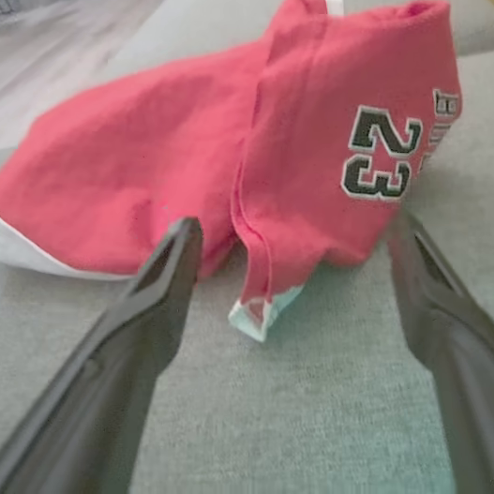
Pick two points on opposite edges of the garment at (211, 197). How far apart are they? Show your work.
Actual span ≈ 18.9 cm
Opposite edges: (51, 272), (457, 84)
Span in pixels = sqrt((457 - 51)^2 + (272 - 84)^2) = 447 px
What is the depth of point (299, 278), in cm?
16.4
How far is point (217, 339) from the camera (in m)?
0.176
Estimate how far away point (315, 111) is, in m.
0.173
